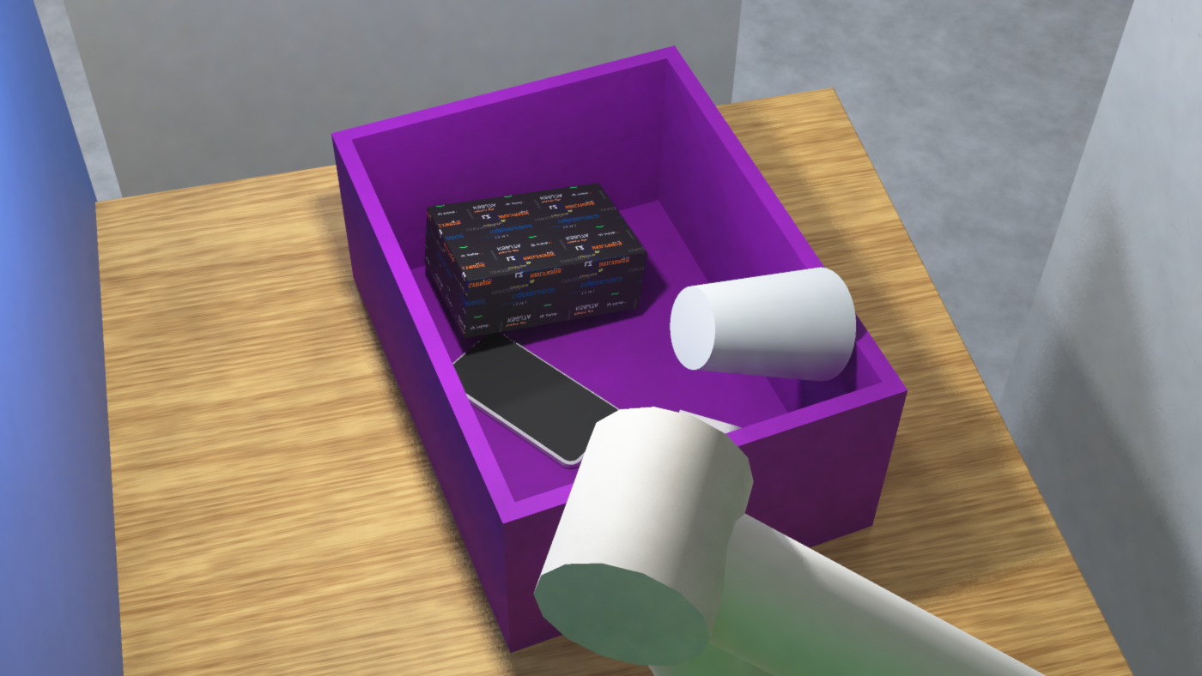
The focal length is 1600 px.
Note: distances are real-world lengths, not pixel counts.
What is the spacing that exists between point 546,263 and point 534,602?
30.0 cm

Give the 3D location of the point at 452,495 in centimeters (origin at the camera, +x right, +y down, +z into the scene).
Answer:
(-11.2, 12.0, 121.2)

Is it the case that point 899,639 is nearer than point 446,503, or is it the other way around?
point 899,639

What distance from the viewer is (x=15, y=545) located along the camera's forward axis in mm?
870

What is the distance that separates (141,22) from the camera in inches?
66.57

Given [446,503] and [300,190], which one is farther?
[300,190]

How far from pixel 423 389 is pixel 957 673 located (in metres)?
0.492

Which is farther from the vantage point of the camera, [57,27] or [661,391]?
[57,27]

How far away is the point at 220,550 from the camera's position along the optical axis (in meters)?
1.220

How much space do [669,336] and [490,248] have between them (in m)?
0.174

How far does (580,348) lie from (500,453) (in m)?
0.127

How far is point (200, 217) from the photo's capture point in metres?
1.448

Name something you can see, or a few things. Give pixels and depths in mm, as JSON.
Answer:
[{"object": "box", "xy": [533, 259], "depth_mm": 1300}]

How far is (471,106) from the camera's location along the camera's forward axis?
1.297 meters

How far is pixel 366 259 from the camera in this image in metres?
1.292

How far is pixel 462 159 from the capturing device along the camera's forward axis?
4.372 ft

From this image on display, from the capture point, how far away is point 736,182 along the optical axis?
127.1cm

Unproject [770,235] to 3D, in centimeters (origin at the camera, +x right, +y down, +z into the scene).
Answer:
(13.1, -7.9, 123.5)
